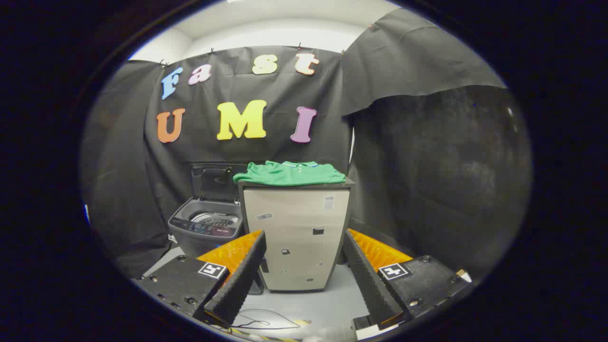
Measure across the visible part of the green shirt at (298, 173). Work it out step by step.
Physical span ≈ 36.6 cm
Edge pixels: (246, 172), (344, 175)
Span in the image = √((344 - 246)² + (175 - 172)²) = 98 px
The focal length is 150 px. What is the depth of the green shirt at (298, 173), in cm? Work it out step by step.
Distance from the camera = focal length · physical span / span in the image = 150 · 36.6 / 98 = 56.0 cm
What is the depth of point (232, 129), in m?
0.949
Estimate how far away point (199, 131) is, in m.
0.891
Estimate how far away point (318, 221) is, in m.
0.534
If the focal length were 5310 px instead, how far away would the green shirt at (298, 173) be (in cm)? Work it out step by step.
Distance from the camera = focal length · physical span / span in the image = 5310 · 36.6 / 98 = 1983.1 cm
